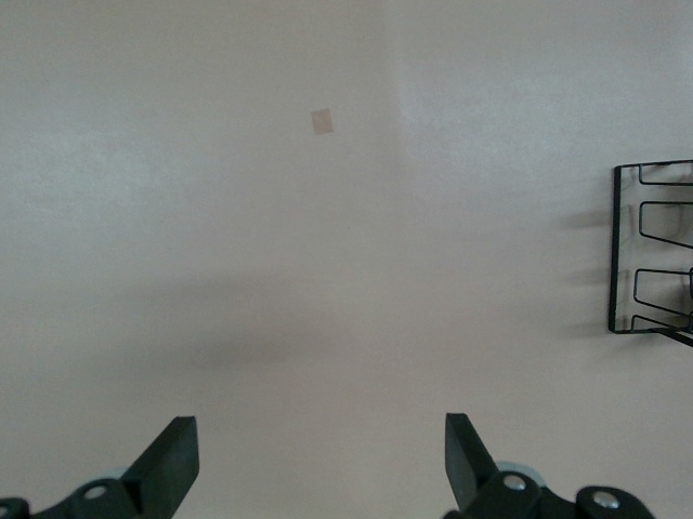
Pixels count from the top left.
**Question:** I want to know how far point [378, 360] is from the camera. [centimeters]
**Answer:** 58.6 cm.

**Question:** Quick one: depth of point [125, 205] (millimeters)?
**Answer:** Its depth is about 560 mm.

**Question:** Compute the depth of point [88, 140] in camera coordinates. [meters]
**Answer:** About 0.547 m.

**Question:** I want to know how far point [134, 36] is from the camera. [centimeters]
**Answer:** It's roughly 52.5 cm from the lens.

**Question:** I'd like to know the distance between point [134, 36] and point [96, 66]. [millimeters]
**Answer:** Approximately 63 mm.

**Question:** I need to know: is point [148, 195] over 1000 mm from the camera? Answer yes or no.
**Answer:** No.

